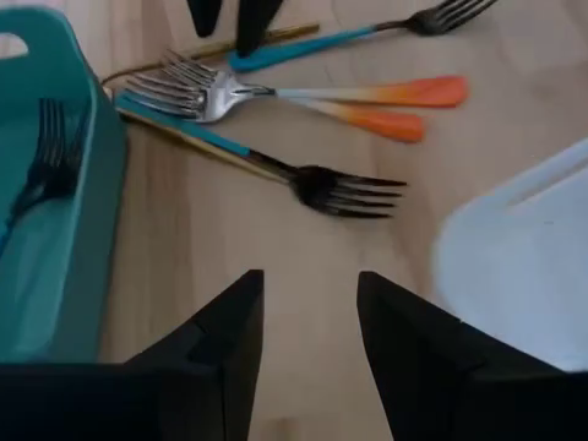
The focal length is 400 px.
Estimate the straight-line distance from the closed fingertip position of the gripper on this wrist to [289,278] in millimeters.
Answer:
102

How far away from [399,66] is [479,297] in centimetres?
14.5

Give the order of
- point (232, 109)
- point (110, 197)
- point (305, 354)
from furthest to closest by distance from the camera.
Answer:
point (232, 109) > point (110, 197) > point (305, 354)

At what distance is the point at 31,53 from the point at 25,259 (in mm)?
120

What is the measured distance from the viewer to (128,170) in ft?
0.819

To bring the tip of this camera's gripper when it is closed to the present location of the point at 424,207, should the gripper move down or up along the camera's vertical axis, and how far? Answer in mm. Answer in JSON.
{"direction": "up", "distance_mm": 27}

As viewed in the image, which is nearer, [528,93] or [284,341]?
[284,341]

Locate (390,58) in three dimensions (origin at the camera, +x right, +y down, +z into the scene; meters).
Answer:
(0.060, -0.102, 0.251)

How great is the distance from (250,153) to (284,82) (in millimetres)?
57

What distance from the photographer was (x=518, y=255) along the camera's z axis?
0.650 ft

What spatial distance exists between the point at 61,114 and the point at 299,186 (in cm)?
16.5

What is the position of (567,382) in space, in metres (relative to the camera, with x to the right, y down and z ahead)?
(0.028, 0.016, 0.040)

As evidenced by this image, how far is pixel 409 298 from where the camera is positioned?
0.087 metres

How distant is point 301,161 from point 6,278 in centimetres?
19.0

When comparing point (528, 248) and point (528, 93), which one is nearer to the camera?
point (528, 248)

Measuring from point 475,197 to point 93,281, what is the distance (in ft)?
0.670

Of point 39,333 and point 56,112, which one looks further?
point 56,112

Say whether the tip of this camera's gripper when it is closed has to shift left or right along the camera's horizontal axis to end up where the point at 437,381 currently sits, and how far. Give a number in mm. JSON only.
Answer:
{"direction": "right", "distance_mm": 17}

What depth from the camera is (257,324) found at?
3.49 inches

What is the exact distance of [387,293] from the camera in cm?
9.0

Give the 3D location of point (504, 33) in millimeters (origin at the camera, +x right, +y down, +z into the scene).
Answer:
(129, -114, 246)

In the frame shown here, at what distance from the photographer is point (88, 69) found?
20.2cm

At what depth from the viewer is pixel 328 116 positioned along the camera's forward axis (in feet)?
0.794

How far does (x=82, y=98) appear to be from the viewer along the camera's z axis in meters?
0.248

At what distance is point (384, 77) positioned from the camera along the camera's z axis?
247mm

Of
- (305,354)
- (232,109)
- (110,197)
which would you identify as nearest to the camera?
(305,354)

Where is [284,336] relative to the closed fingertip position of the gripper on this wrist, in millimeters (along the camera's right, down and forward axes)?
(-11, 38, 90)
